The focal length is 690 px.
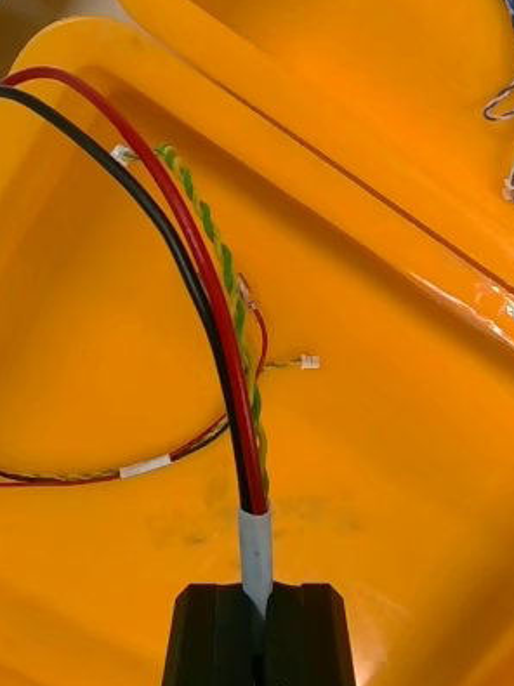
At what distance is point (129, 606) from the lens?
343 millimetres

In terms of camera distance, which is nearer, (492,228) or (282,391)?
(492,228)

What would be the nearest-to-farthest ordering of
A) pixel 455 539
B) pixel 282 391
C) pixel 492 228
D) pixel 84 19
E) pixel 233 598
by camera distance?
1. pixel 233 598
2. pixel 84 19
3. pixel 492 228
4. pixel 282 391
5. pixel 455 539

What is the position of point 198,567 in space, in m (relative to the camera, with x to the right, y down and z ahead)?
(-0.028, 0.105, 0.337)

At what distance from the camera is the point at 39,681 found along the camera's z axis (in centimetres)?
35.5

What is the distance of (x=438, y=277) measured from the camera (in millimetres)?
230

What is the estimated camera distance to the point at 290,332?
0.984 feet

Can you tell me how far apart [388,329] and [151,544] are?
5.88 inches

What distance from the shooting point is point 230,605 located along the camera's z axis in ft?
0.34

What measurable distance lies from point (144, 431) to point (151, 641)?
113 mm

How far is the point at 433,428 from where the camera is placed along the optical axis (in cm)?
31.9

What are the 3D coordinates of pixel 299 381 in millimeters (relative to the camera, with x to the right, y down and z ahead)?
(19, 16, 308)

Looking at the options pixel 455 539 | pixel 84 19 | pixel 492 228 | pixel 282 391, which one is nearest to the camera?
pixel 84 19

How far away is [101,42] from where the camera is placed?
0.20 metres

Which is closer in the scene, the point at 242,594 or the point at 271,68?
the point at 242,594

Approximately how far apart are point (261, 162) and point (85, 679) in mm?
278

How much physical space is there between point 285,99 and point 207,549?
216mm

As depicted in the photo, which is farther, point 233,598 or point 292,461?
point 292,461

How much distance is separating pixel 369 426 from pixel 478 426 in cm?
5.1

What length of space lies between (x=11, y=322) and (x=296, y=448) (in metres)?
0.14

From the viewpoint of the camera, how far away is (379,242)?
225mm

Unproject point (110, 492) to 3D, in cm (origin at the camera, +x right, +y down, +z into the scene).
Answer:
(-6.7, 6.7, 32.2)

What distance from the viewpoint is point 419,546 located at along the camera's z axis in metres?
0.34
